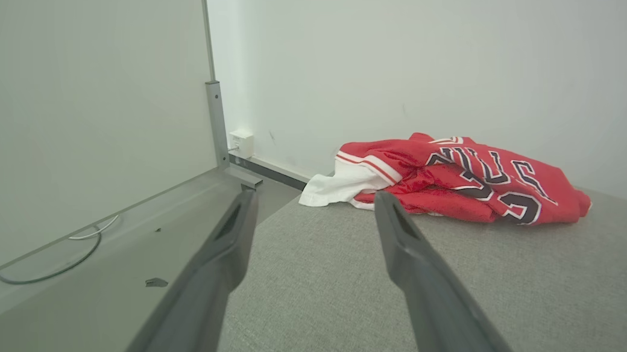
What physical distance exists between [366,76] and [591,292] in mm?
658

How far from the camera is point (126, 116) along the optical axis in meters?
0.791

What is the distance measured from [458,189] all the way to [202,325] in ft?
1.122

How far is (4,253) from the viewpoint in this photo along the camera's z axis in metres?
0.661

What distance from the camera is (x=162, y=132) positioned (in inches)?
34.84

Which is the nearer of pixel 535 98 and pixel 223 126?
pixel 535 98

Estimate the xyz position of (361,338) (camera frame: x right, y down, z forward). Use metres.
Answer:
(0.042, 0.141, 0.259)

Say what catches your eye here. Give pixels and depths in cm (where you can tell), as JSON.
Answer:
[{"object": "cable", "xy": [64, 270]}, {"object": "garment", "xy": [460, 180], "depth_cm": 35.1}]

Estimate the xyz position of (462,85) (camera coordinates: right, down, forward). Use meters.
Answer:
(0.341, -0.207, 0.678)

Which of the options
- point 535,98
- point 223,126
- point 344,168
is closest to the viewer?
point 344,168

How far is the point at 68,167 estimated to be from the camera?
718mm

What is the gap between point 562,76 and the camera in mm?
573

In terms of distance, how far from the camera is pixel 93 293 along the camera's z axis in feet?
2.347

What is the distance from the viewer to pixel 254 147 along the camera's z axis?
3.832 feet

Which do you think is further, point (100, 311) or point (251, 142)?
point (251, 142)

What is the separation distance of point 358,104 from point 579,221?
58.1 cm

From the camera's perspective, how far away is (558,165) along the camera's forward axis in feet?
2.065

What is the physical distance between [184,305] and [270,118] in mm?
1030
